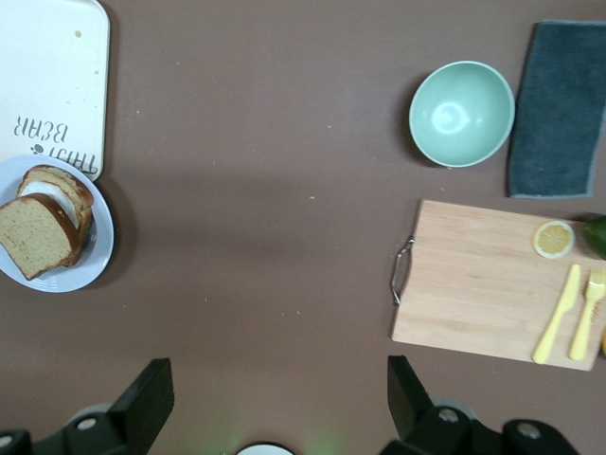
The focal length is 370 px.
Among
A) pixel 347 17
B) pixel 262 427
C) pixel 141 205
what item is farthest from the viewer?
pixel 262 427

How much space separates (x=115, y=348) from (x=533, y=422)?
69.4cm

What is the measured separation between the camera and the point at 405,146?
1.769 feet

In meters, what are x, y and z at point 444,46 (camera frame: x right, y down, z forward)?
(0.194, -0.253, 0.506)

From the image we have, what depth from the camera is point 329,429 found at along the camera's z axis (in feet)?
2.17

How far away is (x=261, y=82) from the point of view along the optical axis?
528mm

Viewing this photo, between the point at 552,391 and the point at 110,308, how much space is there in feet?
2.52

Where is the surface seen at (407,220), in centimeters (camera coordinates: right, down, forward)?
(15.8, -1.3, 56.4)

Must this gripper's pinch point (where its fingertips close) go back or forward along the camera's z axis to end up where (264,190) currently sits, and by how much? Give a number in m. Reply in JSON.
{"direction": "forward", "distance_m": 0.401}

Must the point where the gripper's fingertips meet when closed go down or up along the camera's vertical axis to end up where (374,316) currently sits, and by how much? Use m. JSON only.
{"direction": "down", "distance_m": 0.084}

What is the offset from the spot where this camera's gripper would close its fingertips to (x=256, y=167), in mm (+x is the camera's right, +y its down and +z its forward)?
(-64, -153, 394)

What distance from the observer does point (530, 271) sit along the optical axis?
0.56 meters

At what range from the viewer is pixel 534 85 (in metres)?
0.51

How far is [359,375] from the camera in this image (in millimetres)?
630

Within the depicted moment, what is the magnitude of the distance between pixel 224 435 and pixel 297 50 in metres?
0.67

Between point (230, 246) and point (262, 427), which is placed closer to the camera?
point (230, 246)

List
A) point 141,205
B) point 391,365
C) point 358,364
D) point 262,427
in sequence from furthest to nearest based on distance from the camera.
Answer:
1. point 262,427
2. point 358,364
3. point 141,205
4. point 391,365

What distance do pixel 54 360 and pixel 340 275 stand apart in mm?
541

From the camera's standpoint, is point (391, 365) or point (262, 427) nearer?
point (391, 365)

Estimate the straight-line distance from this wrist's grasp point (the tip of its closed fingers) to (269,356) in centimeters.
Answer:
49.7

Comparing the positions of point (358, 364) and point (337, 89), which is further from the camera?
point (358, 364)

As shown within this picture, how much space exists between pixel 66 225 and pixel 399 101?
1.667ft

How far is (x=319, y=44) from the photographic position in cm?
51.3

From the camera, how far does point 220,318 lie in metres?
0.62

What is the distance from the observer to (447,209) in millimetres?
550

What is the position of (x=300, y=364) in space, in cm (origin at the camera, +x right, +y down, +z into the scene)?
(-0.8, 23.4, 63.2)

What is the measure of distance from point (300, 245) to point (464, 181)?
0.876ft
